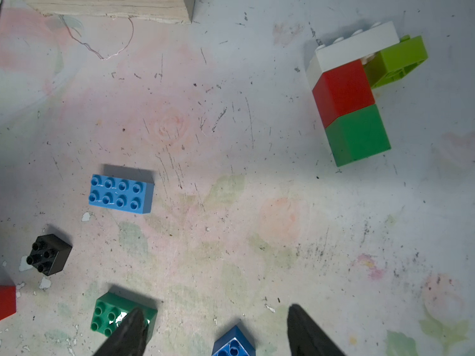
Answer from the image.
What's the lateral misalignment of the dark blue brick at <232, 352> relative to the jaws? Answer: right by 2.0 cm
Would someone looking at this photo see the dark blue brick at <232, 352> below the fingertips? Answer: yes
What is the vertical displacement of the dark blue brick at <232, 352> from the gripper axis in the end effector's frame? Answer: down by 13.4 cm
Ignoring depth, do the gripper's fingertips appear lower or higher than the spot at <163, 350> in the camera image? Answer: higher
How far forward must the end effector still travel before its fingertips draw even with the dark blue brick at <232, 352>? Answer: roughly 5.9 cm
